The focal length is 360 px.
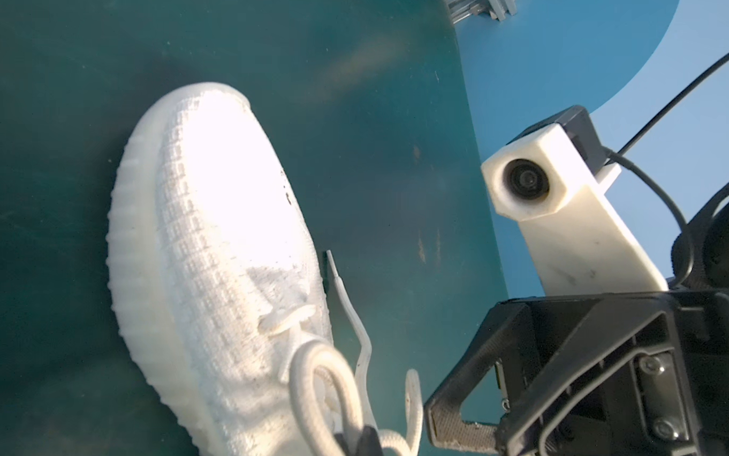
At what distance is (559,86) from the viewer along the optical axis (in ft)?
1.950

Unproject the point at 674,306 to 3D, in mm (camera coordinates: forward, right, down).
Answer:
(147, 123, 29)

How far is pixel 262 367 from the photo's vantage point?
123mm

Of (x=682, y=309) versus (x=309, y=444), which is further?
(x=682, y=309)

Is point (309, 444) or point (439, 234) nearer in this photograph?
point (309, 444)

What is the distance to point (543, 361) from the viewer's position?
0.178 m

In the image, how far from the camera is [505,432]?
0.407 feet

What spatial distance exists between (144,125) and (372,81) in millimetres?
229

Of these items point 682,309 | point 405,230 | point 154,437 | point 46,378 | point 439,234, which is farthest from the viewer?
point 439,234

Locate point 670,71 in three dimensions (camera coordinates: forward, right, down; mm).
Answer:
(537, 439, -210)

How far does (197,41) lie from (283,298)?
123 mm

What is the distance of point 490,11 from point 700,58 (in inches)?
11.71

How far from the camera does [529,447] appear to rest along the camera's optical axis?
0.126 m

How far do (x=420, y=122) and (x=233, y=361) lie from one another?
0.340 metres

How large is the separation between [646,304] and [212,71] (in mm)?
209

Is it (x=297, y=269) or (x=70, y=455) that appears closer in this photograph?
(x=70, y=455)

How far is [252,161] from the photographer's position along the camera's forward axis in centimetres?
14.5

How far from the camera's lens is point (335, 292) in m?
0.224

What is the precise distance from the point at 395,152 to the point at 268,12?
6.15 inches

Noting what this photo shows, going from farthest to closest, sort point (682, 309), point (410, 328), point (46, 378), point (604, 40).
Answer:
point (604, 40)
point (410, 328)
point (682, 309)
point (46, 378)

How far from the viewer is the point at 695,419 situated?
0.431 ft

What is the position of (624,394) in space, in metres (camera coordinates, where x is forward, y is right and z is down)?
(0.135, 0.096, 0.057)

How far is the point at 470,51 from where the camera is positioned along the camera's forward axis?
64.4cm
